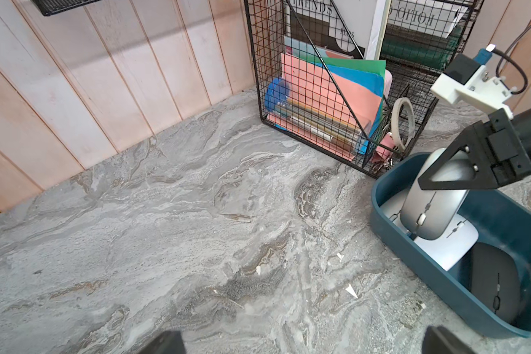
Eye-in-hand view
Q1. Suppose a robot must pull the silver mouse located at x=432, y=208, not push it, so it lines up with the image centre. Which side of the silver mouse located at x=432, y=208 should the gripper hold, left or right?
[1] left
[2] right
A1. [1]

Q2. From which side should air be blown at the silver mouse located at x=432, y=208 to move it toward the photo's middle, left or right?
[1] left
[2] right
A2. [2]

